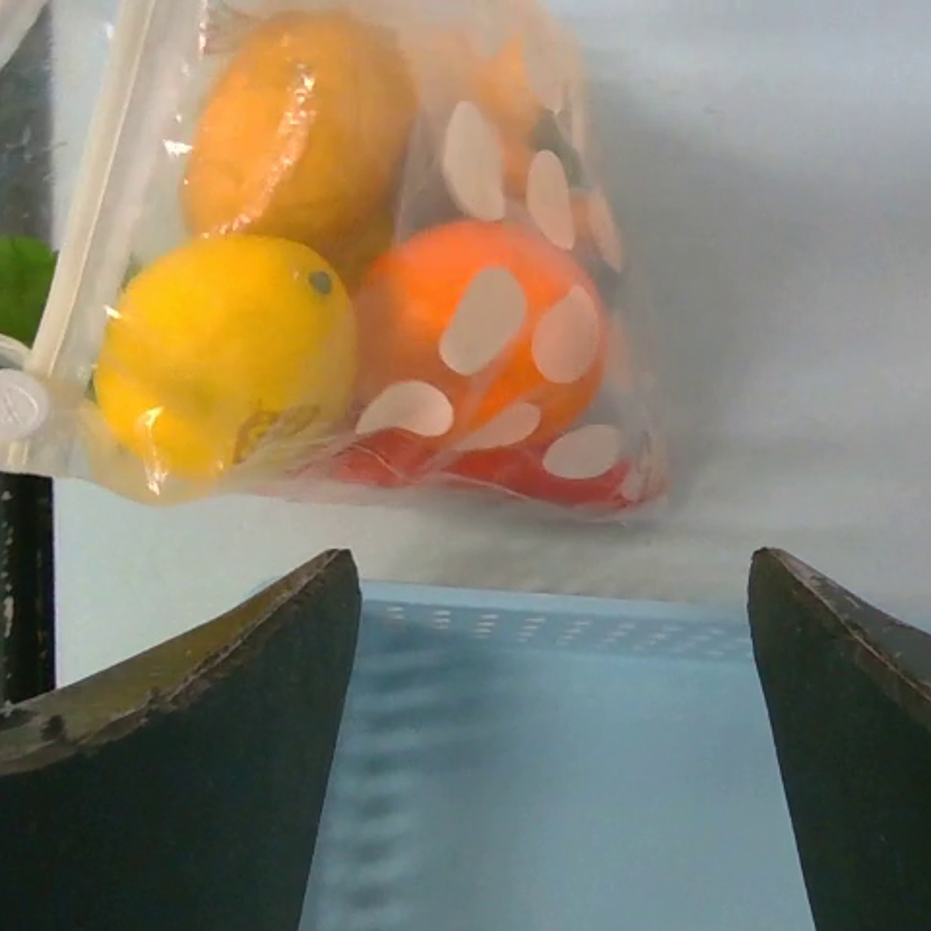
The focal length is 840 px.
To line the orange ball located at (478, 301) up vertically with the yellow lemon located at (225, 359) in the picture, must the orange ball located at (478, 301) slide to the left?
yes
Does a tool sliding straight from the yellow lemon located at (225, 359) to the orange ball located at (478, 301) move toward the image's right edge?
yes
